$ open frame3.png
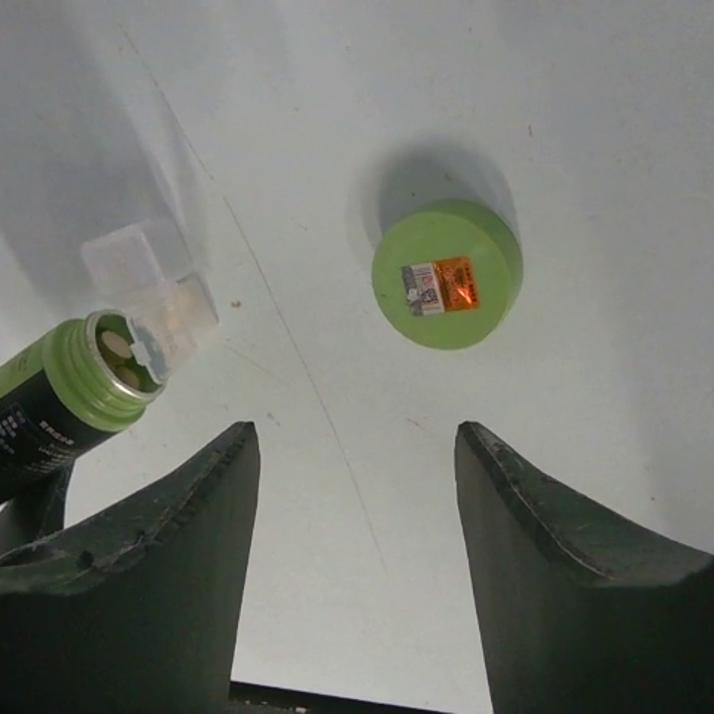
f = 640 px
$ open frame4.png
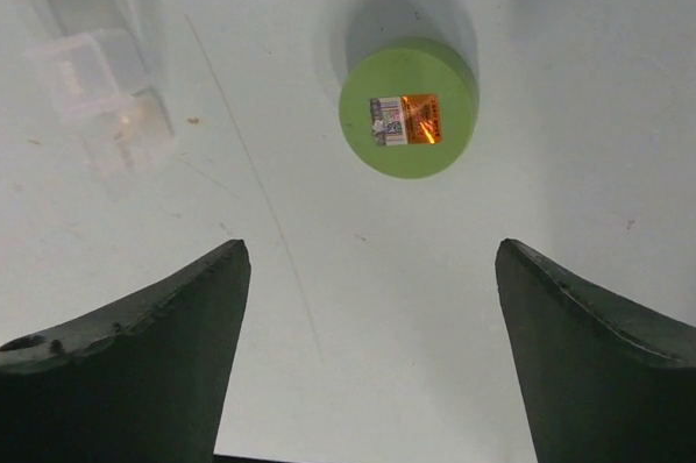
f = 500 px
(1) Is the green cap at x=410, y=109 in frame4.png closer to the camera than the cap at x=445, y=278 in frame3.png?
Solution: yes
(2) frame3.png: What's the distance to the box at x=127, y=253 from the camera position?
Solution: 26.6 cm
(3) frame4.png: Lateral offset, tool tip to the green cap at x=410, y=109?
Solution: 1.3 cm right
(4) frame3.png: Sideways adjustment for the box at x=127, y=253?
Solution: 9.6 cm left
